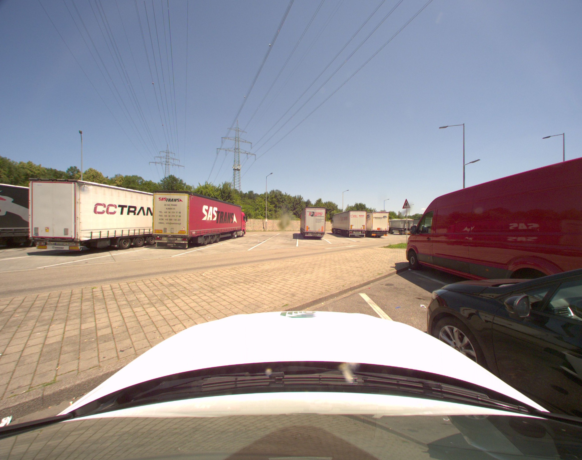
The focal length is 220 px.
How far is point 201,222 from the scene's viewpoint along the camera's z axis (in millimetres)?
17025

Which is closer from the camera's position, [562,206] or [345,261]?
[562,206]

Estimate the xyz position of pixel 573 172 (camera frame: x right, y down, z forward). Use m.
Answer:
(4.05, -0.80, 3.16)

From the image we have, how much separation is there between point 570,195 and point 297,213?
56.2 metres

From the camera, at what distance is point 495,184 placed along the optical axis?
4521 mm

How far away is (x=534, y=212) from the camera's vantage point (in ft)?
12.0

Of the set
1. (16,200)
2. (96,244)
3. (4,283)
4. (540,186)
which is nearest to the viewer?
(540,186)

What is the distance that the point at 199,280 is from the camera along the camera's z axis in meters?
5.82

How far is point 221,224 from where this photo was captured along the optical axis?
21.5m

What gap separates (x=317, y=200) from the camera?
7071 centimetres

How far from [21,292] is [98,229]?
8.93 meters

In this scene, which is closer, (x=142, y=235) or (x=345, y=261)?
(x=345, y=261)

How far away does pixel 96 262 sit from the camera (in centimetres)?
1024

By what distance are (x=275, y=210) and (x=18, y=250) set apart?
147ft

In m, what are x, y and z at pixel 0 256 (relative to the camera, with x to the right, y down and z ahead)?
(-15.25, 1.43, 11.27)

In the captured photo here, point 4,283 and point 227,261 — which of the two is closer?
point 4,283

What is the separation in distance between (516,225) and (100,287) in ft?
28.4

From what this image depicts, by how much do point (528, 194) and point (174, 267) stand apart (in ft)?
33.7

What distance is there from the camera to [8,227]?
1337 centimetres

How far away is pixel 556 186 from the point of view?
3371mm

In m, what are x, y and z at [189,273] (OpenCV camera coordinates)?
(-3.16, 1.34, 6.52)

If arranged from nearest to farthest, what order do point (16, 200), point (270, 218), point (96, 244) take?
1. point (96, 244)
2. point (16, 200)
3. point (270, 218)

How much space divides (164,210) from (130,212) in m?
2.01
